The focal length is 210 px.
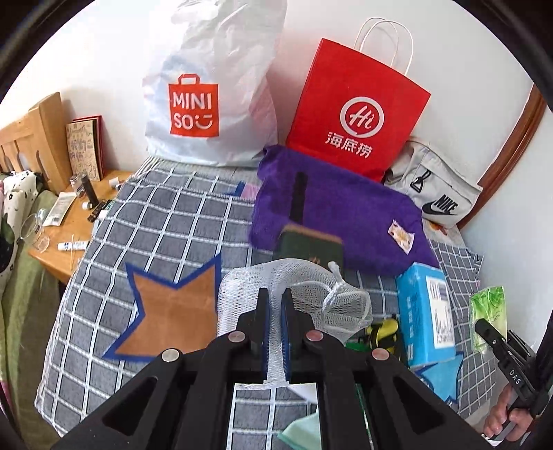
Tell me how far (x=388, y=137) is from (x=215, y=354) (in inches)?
17.25

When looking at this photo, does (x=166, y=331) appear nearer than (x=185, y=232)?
Yes

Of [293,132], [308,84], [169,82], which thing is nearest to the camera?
[169,82]

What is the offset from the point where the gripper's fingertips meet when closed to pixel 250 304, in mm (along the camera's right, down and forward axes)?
(-14, 4, -6)

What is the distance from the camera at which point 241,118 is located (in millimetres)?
266

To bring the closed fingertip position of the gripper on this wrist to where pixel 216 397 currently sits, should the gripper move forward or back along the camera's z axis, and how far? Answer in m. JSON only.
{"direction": "back", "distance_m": 0.084}

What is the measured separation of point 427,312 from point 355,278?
0.13m

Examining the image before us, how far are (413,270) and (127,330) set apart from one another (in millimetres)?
398

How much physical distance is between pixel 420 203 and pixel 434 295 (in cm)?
27.7

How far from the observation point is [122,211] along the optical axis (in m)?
0.26

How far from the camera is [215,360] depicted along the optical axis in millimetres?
62

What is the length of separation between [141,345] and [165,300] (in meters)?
0.06

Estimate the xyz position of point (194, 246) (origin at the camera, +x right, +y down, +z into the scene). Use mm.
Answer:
(-106, 8, 271)

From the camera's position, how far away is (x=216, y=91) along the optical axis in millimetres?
223

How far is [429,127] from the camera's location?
39.3 centimetres

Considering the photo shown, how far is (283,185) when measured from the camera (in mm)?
339

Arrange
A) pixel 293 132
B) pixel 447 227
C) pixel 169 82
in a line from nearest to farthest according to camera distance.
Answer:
pixel 169 82
pixel 293 132
pixel 447 227

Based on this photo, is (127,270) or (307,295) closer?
(307,295)

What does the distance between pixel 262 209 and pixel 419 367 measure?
345 mm

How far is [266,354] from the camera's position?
0.236 feet

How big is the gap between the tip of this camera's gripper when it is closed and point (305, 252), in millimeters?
109

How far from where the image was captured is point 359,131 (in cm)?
33.8

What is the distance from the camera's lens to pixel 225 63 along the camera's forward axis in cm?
19.4

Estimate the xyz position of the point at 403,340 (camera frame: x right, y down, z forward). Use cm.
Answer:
(19.6, 15.0, 24.9)

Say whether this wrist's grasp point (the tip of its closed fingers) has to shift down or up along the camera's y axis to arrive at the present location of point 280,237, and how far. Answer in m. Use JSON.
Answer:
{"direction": "up", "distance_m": 0.039}

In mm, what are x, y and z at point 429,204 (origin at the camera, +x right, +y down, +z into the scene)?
(388, -91, 417)
